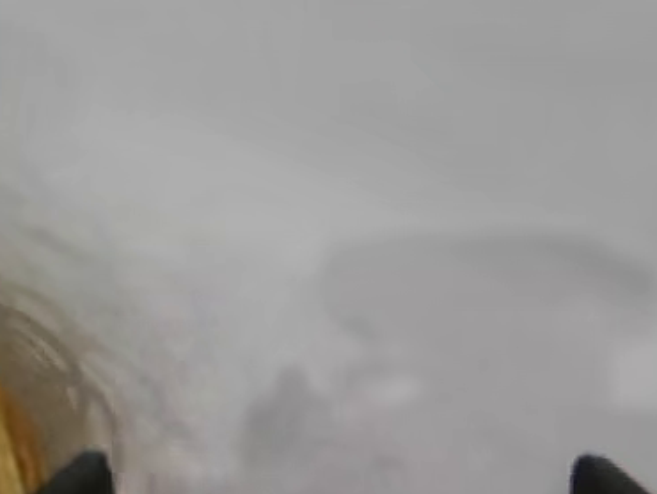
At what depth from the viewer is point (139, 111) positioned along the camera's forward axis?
255mm

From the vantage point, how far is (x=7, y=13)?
0.873 ft

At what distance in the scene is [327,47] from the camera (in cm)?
25.0

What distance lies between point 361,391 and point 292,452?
2.4 cm

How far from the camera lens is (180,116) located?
0.25m

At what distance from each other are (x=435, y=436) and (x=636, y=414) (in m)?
0.05

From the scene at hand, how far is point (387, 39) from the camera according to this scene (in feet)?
0.81

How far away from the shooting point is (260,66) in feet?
0.82

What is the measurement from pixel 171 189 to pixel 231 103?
0.094 feet

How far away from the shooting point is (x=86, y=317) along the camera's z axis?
0.24m

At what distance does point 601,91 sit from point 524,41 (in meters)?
0.02

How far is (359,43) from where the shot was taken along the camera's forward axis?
24.8 cm

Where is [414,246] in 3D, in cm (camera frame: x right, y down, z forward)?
(2.2, 0.0, 23.6)

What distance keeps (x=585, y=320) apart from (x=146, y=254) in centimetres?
11.6

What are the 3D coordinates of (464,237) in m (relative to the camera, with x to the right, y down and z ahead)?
(0.035, -0.003, 0.235)

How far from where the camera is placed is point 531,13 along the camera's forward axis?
243 millimetres

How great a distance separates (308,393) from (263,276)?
33mm

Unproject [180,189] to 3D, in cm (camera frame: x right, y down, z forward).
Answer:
(-4.0, -1.6, 24.9)
